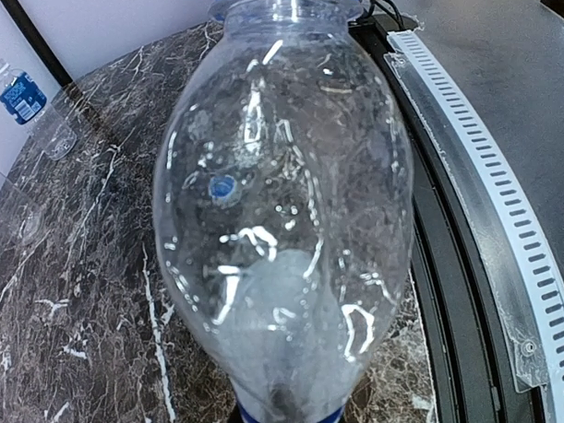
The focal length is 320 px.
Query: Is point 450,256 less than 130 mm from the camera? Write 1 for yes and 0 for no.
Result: 0
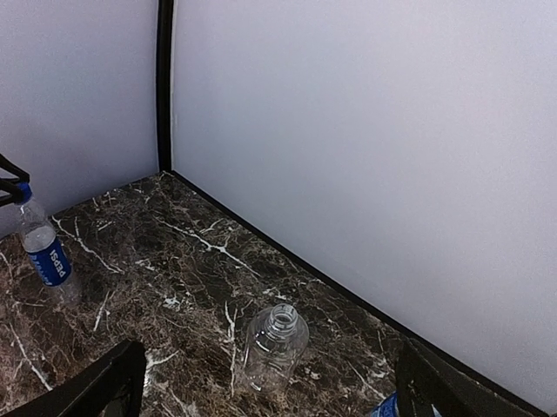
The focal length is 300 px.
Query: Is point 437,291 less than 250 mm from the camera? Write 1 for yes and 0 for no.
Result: 0
